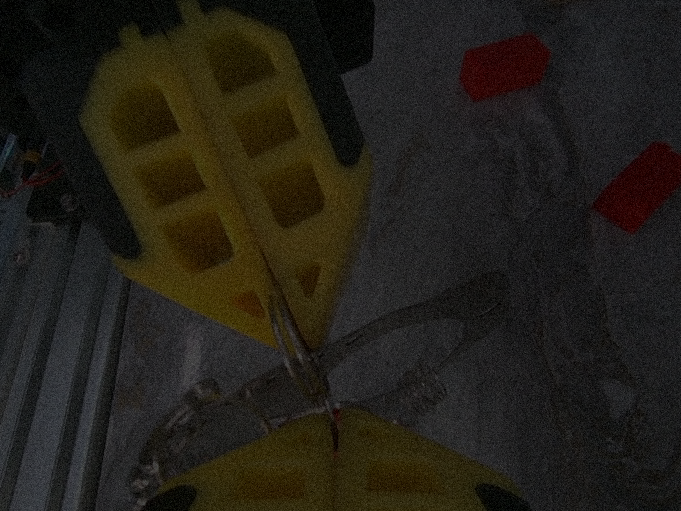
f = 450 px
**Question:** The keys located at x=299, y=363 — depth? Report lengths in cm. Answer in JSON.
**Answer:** {"result_cm": 9.1}

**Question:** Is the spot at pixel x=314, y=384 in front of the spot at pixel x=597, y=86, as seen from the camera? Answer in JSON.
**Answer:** {"result": true}

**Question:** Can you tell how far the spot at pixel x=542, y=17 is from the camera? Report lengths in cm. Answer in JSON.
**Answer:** {"result_cm": 42.5}

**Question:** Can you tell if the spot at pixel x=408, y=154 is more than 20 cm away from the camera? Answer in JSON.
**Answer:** {"result": true}

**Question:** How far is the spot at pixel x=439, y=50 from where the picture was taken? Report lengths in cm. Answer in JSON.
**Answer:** {"result_cm": 40.9}

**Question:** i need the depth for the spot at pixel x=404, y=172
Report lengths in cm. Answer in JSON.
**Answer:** {"result_cm": 34.0}

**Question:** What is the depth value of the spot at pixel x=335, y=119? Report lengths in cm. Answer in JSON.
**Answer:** {"result_cm": 8.1}

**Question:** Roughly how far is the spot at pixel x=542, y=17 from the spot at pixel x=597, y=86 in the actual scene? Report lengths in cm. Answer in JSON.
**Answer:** {"result_cm": 9.8}

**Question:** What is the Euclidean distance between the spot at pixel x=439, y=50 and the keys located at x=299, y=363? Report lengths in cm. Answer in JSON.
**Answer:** {"result_cm": 39.1}

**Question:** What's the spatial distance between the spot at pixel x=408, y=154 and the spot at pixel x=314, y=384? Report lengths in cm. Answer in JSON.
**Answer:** {"result_cm": 28.4}

